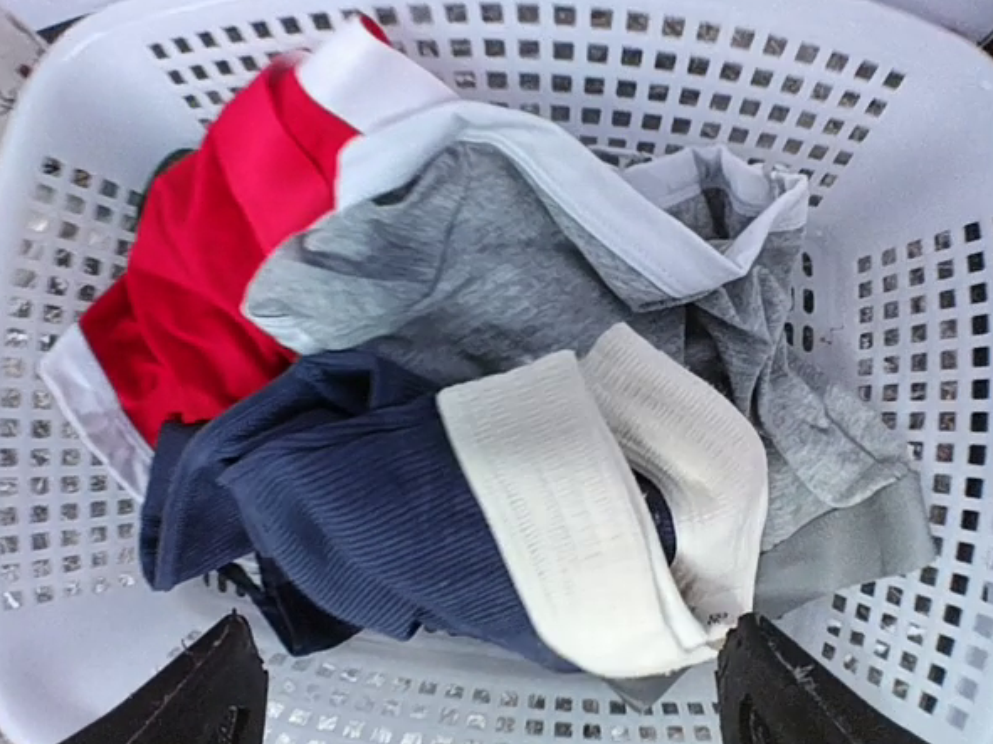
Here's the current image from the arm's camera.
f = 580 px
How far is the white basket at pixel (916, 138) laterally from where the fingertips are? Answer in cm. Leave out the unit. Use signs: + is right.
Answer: 14.2
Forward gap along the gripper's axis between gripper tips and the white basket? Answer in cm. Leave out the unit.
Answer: 10.3
